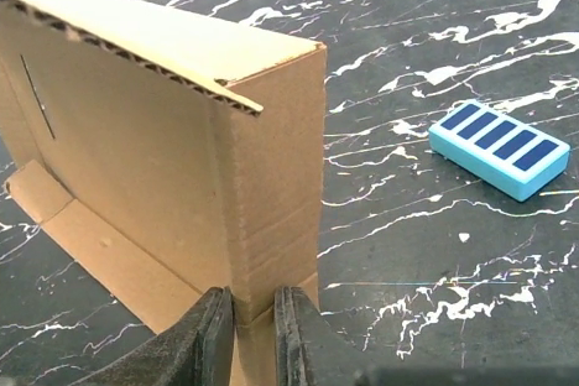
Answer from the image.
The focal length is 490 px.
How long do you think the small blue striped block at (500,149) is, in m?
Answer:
close to 0.059 metres
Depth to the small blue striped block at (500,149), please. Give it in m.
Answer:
It's roughly 0.219 metres from the lens.
